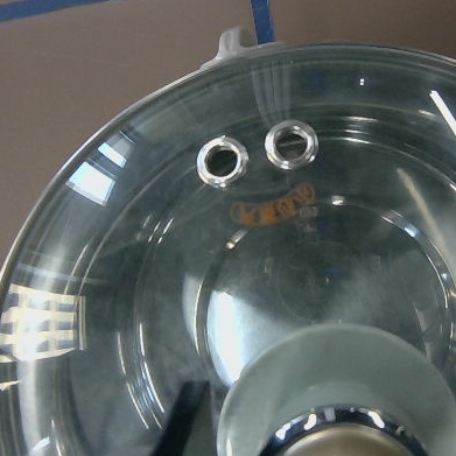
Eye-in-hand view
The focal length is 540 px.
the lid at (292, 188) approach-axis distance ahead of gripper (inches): 4
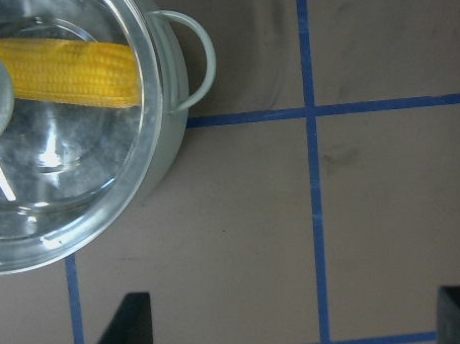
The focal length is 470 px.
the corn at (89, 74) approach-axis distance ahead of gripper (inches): 8
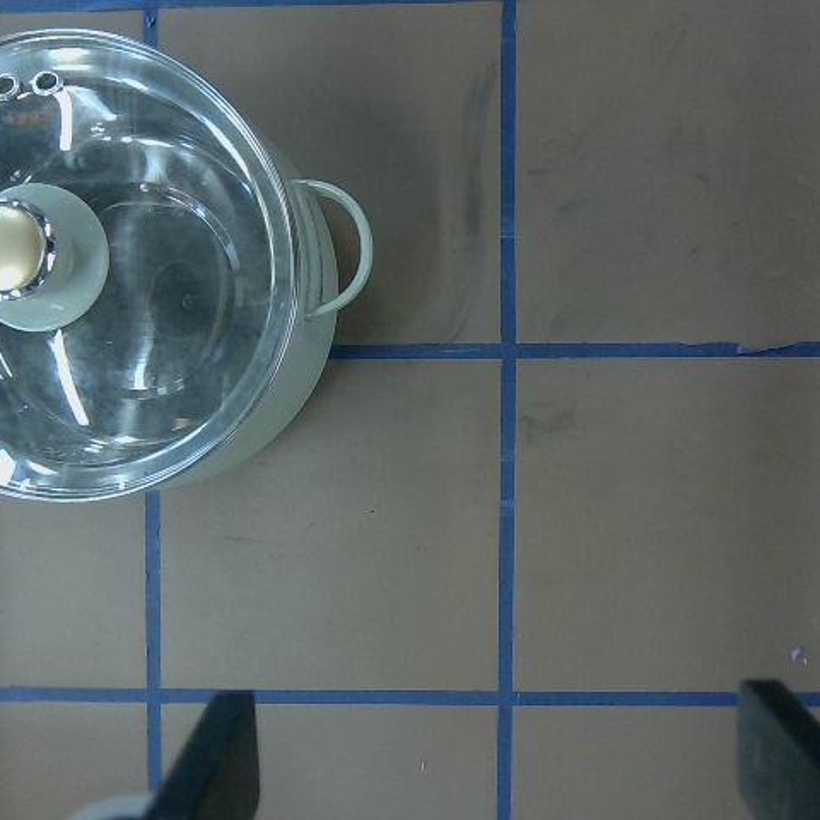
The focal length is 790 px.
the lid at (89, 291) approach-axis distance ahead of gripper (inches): 9
